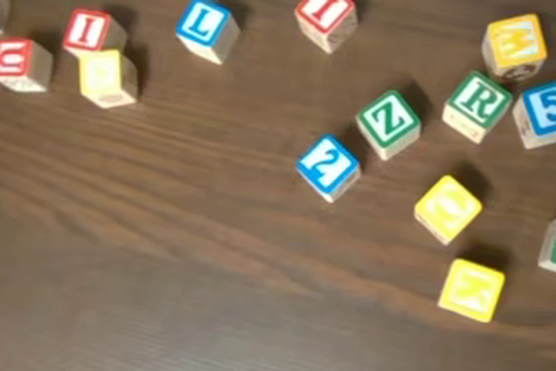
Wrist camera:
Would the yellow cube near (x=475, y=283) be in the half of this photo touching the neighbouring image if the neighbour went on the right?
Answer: Yes.
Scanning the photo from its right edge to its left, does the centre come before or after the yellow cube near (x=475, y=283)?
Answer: After.
